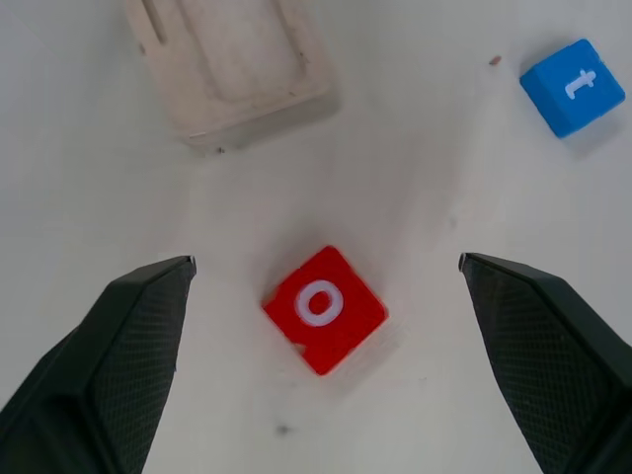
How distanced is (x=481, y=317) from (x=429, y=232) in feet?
0.278

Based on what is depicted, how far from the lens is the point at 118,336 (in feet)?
0.208

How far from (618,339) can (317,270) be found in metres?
0.099

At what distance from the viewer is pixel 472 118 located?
0.189 metres

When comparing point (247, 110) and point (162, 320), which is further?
point (247, 110)

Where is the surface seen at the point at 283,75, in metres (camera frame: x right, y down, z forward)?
(-0.011, -0.065, 0.158)

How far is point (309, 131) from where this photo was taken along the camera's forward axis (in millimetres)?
178

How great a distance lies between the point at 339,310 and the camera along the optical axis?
147mm

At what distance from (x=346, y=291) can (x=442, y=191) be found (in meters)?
0.071

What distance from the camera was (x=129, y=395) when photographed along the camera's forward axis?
0.217 feet

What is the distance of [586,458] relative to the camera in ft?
0.202

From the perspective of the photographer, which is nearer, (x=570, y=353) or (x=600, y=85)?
(x=570, y=353)

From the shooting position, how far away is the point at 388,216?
0.176 metres

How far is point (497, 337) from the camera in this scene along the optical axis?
0.087 meters

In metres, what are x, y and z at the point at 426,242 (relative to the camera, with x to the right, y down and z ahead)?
(0.052, 0.003, 0.176)

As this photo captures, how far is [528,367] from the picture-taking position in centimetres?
7.4

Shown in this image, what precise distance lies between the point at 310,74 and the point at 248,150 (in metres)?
0.042

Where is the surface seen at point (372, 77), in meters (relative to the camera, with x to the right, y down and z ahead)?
(0.029, -0.075, 0.183)

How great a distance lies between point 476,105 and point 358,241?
3.60 inches

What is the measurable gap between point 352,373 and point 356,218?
6.6cm

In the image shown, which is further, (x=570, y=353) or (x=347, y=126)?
(x=347, y=126)
